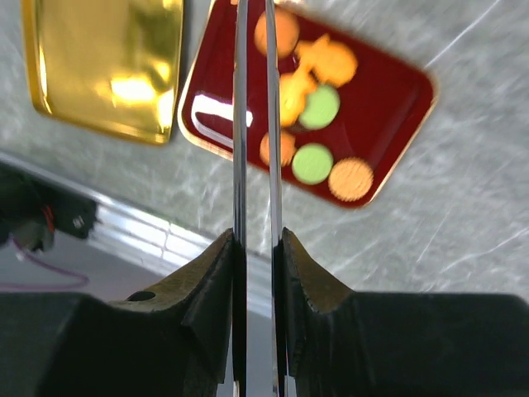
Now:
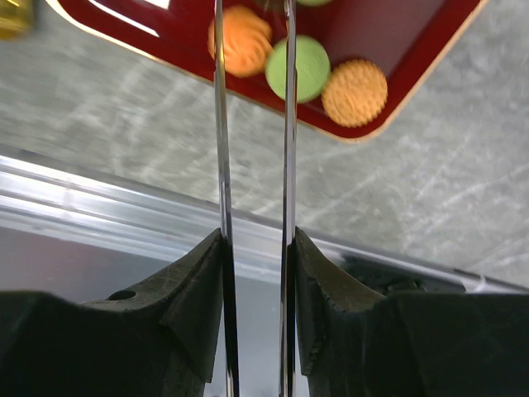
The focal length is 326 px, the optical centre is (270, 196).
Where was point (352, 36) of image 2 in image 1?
[345, 144]
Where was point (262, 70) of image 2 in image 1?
[290, 163]
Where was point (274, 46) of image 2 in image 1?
[298, 149]
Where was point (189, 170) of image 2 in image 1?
hidden
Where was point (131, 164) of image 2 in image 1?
[207, 220]
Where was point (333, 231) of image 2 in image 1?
[351, 287]
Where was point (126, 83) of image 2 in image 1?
[212, 169]
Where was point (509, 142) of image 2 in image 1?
[485, 218]
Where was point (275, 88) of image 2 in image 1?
[298, 174]
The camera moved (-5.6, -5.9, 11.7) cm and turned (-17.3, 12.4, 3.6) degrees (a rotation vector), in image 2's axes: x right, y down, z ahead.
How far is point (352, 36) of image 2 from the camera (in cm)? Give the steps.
Match in image 1: (345, 144)
Lens distortion: small
With the camera's turn undone = (345, 144) rotated by (17.3, -12.4, -3.6) degrees = (270, 34)
Parallax in x = 270 − 352 = -82 px
Pixels from centre = 270 − 270 = 0 px
Depth = (focal length × move right − pixels from centre × move ahead) / parallax = (326 × (-5.6) − 0 × 11.7) / (-82) = (-1825.6 − 0) / (-82) = -1825.6 / (-82) = 22.3 cm
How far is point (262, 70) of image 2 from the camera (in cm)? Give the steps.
Match in image 1: (290, 163)
Lens distortion: small
With the camera's turn undone = (290, 163) rotated by (17.3, -12.4, -3.6) degrees = (212, 57)
Parallax in x = 212 − 262 = -50 px
Pixels from centre = 212 − 270 = -58 px
Depth = (focal length × move right − pixels from centre × move ahead) / parallax = (326 × (-5.6) − (-58) × 11.7) / (-50) = (-1825.6 − (-678.6)) / (-50) = -1147 / (-50) = 22.9 cm
